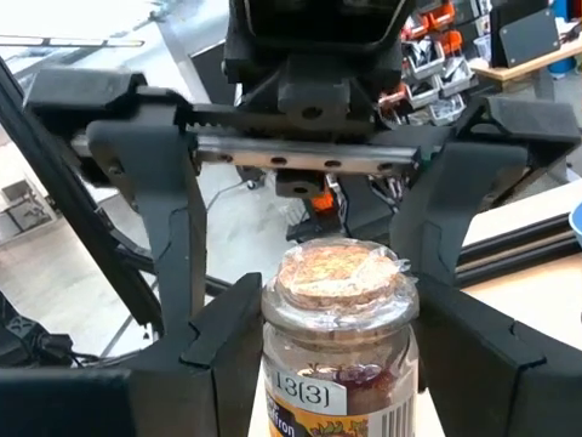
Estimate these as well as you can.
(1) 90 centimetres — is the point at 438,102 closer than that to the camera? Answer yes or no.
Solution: No.
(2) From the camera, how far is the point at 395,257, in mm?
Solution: Around 99 millimetres.
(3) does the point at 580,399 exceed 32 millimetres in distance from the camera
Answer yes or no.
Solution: Yes.
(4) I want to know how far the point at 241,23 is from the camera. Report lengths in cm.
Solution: Around 12.6 centimetres.
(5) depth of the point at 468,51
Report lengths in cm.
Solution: Around 206.1 centimetres.
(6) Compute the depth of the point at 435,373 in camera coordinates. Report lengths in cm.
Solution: Around 8.6 centimetres.
